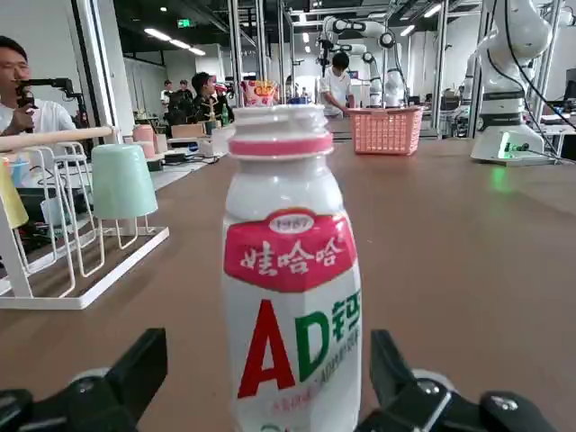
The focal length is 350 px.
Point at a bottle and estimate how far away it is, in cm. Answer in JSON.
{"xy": [290, 270], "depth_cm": 12.3}
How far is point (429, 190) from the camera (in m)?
0.795
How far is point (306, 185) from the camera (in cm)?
12.2
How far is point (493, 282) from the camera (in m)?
0.387
